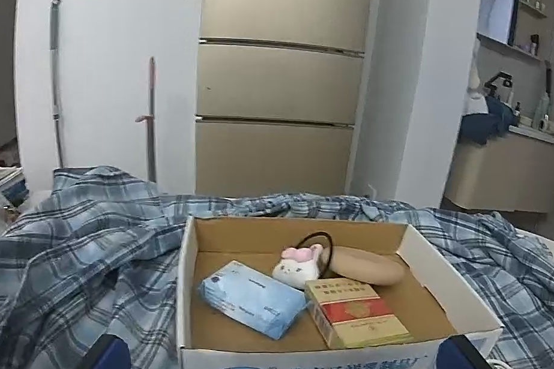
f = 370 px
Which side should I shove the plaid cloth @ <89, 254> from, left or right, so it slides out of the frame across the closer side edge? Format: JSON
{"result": "right"}
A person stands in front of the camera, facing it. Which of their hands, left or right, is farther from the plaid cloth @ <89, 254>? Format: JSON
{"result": "left"}
